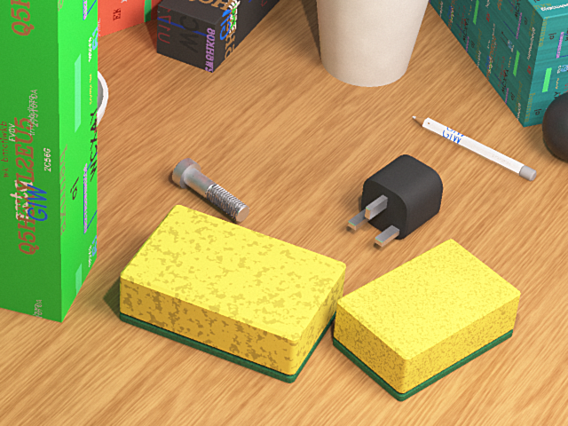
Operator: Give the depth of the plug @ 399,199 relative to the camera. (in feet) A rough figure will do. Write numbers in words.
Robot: Four feet.
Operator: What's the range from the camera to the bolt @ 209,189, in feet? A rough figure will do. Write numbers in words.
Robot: Four feet.
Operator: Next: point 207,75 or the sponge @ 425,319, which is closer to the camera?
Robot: The sponge @ 425,319.
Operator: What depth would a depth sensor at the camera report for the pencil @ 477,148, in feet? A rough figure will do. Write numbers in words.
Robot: Four feet.
